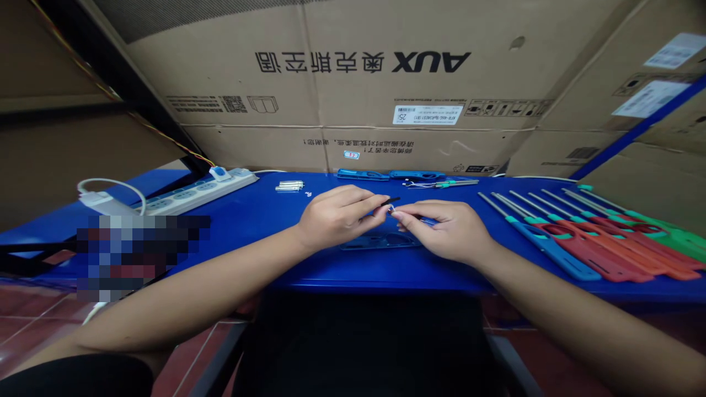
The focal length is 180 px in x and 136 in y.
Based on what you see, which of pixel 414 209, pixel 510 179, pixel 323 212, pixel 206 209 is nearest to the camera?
pixel 323 212

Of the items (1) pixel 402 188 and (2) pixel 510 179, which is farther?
(2) pixel 510 179

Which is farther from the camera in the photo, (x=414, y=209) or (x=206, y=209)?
(x=206, y=209)

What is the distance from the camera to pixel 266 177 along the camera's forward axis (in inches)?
19.97

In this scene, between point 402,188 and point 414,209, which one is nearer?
point 414,209

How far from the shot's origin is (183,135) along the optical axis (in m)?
0.465

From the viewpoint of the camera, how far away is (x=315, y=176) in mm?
548

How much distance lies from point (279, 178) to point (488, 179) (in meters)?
0.614

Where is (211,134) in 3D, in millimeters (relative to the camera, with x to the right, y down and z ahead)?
(-379, -218, 456)

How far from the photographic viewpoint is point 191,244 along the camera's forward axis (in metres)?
0.342

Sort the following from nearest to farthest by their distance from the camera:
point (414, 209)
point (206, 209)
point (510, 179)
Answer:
point (414, 209)
point (206, 209)
point (510, 179)

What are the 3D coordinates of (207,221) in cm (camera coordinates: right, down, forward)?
(-30.6, 6.3, 36.0)

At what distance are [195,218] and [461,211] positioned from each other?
0.460 m

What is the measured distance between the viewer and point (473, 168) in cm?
51.8

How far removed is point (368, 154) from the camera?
1.595 ft

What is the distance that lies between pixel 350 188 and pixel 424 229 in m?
0.109

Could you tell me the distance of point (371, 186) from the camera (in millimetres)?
477

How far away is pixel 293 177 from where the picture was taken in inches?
20.67

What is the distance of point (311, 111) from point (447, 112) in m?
0.301

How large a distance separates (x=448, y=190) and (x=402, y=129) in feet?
0.763

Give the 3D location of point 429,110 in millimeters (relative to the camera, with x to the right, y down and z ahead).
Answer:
(154, -252, 385)

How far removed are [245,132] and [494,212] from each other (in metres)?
0.643

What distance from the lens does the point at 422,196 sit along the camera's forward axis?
44.2 centimetres
